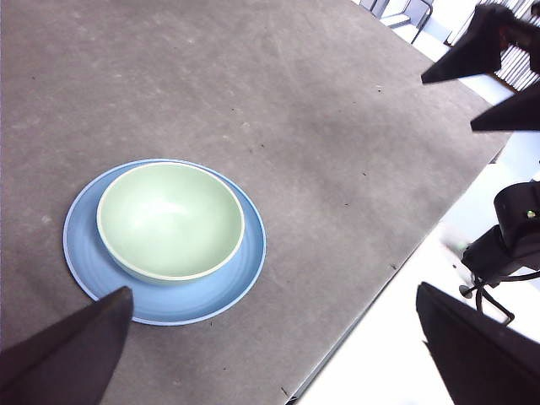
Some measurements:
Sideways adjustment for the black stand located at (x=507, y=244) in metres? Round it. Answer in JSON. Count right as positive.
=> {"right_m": 0.28}
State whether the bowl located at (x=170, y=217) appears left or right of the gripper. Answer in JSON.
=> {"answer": "left"}
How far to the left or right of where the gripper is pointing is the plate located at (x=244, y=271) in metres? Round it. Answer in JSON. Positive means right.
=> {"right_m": -0.04}
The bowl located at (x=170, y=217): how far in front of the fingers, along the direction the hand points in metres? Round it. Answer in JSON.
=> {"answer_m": 0.29}
